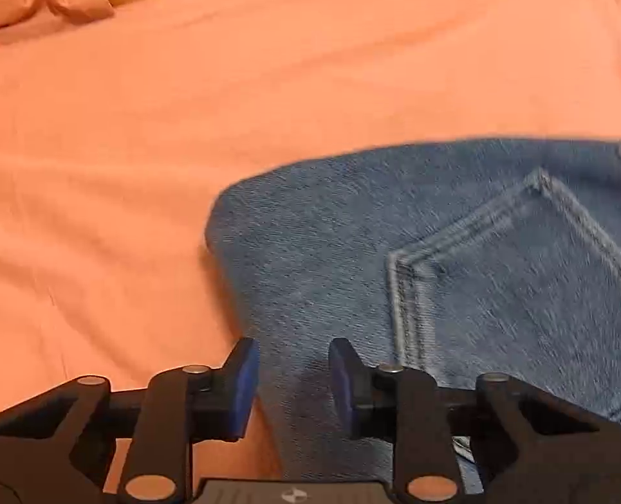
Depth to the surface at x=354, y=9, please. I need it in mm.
447 mm.
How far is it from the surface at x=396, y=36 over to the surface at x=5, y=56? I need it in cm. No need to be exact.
39 cm.
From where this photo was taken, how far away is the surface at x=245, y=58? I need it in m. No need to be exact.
0.38 m.
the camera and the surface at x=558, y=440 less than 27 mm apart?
No.
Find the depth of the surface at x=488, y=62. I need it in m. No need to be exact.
0.41 m.
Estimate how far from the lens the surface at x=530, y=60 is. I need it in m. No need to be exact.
0.43 m.
